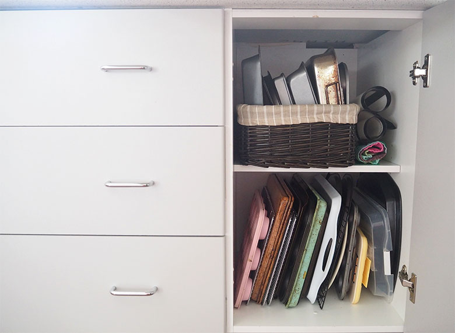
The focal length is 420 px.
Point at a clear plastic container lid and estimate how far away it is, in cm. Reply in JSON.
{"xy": [377, 244], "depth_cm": 103.2}
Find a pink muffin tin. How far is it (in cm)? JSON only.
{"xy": [250, 249], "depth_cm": 103.2}
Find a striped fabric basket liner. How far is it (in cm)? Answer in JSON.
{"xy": [297, 135], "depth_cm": 97.1}
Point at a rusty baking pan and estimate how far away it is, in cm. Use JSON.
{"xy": [325, 77], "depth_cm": 101.0}
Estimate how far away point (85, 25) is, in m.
0.912
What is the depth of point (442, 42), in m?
0.853
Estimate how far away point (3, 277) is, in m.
0.966
